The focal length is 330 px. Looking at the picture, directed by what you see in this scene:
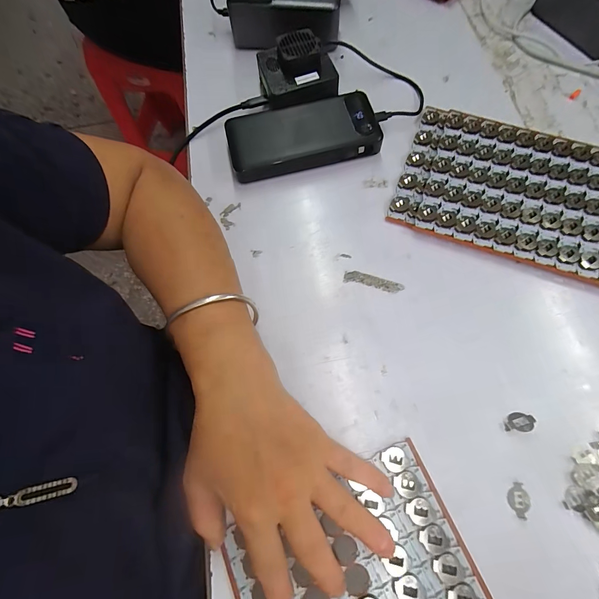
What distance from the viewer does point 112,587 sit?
187 millimetres

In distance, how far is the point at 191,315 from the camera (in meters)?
0.236

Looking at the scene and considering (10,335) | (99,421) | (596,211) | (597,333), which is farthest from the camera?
(596,211)

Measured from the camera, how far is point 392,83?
1.291 feet

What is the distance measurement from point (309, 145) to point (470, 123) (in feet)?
0.597

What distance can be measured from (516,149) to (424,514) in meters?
0.357

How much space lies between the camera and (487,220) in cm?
31.3

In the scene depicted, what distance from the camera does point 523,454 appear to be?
0.252 meters

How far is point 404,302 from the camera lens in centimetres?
29.8

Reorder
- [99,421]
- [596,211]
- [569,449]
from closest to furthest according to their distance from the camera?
[99,421]
[569,449]
[596,211]

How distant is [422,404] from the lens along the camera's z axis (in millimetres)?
269

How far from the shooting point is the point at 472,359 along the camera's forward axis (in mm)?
278

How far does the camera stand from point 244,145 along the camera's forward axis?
0.338 metres

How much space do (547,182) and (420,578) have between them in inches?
14.31

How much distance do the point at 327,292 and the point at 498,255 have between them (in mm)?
163

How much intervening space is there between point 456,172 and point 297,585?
14.86 inches

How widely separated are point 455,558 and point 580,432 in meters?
0.137

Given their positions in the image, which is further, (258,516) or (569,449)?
(569,449)

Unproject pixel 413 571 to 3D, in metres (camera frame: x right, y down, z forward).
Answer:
(0.078, 0.186, 0.230)

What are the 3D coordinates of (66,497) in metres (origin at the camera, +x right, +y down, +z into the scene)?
(-0.131, 0.111, 0.189)

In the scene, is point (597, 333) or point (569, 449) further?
point (597, 333)

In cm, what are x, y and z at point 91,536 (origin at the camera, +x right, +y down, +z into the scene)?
(-11.7, 13.4, 19.0)

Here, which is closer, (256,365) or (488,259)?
(256,365)
